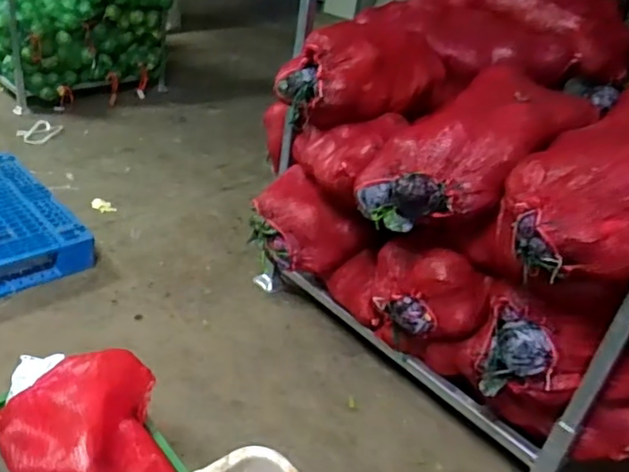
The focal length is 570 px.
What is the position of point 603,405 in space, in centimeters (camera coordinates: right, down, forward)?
(72.6, 44.1, 170.0)

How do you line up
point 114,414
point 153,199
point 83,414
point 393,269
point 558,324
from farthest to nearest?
point 153,199
point 393,269
point 558,324
point 114,414
point 83,414

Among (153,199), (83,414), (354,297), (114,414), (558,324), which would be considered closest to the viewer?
(83,414)

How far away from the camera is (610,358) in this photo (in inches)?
56.04

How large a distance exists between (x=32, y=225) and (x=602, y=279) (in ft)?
6.329

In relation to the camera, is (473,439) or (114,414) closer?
(114,414)

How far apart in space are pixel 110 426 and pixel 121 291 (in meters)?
1.077

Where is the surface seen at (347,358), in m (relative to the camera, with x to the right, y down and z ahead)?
(0.101, 0.435, 2.125)

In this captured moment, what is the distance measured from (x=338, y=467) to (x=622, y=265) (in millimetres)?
871

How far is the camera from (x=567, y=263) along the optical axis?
4.303 feet

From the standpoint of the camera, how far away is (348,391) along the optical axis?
6.478 ft

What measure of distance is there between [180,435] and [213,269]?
0.778 meters

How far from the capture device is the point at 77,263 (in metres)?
2.220

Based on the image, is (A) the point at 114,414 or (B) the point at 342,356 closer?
(A) the point at 114,414

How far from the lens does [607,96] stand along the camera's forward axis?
187.6 centimetres

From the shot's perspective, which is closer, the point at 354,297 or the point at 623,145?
the point at 623,145

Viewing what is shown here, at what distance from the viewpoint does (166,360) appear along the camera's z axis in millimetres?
1942

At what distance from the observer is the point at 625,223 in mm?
1275

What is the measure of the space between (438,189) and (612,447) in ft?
2.581

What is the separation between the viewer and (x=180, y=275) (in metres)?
2.338

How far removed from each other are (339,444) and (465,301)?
0.576m

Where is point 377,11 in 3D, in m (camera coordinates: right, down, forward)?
(0.205, -0.793, 2.115)

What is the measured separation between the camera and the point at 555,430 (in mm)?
1626
